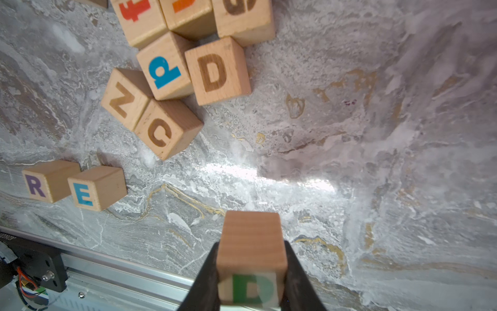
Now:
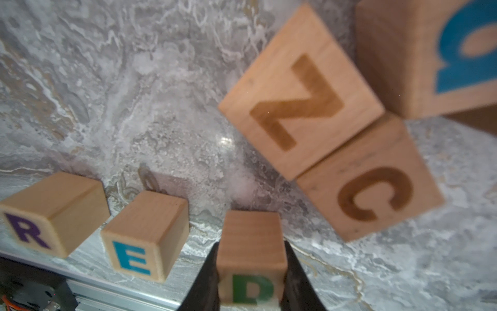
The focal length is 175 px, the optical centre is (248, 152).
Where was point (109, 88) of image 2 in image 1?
[80, 108]
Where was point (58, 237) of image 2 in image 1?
[49, 188]
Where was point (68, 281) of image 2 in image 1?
[62, 254]
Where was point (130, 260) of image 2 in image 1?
[82, 196]
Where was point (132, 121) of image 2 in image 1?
[91, 124]
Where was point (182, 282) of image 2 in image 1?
[131, 240]
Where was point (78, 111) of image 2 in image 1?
[67, 122]
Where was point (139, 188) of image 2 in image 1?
[98, 164]
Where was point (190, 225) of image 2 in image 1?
[127, 188]
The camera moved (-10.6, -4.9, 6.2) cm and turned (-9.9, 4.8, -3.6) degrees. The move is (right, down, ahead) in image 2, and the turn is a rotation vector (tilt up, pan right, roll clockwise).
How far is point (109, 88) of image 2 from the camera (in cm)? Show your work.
Same point in image 1: (80, 108)
Lens distortion: small
Corrected for the turn = (80, 108) rotated by (9.9, -4.8, 3.6) degrees = (40, 55)
Disparity in x = 40 - 109 = -69 px
Pixels from centre = 40 - 248 = -208 px
Depth = (focal length * move right - pixels from centre * move ahead) / disparity = (175 * (-10.6) - (-208) * 6.2) / (-69) = (-1855 - (-1289.6)) / (-69) = -565.4 / (-69) = 8.2 cm
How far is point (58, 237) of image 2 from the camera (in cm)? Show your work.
Same point in image 1: (49, 188)
Lens distortion: small, but non-square pixels can throw off triangulation
Depth ≈ 9.0 cm
